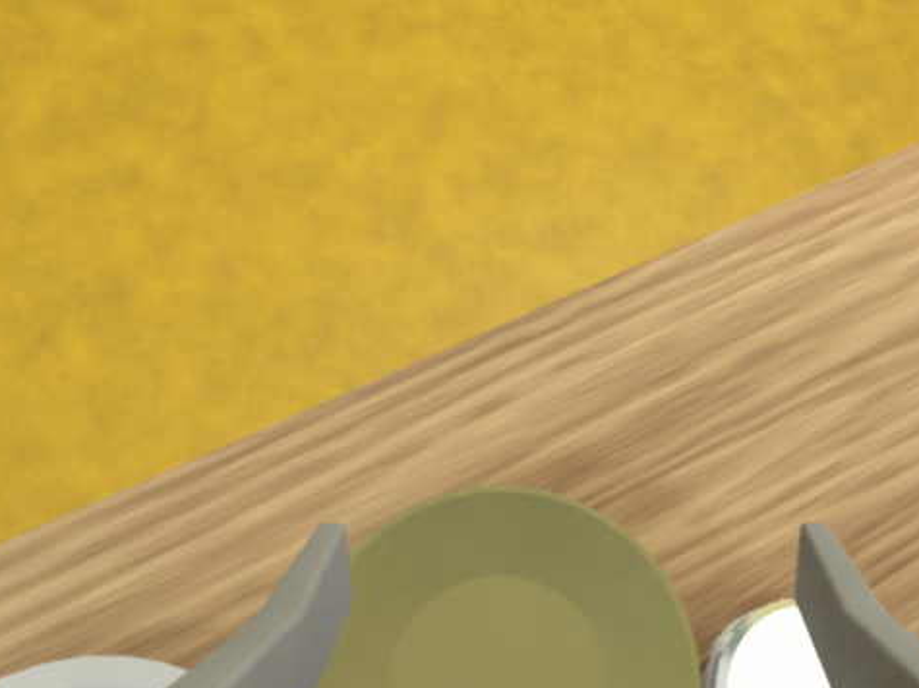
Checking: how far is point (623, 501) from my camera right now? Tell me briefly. Roughly 0.470 meters from the viewpoint.
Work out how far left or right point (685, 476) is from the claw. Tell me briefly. About 0.054 meters to the right, I think.
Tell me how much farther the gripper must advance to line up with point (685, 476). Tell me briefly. 0.294 meters ahead.
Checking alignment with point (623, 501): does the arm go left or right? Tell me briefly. Right, I think.
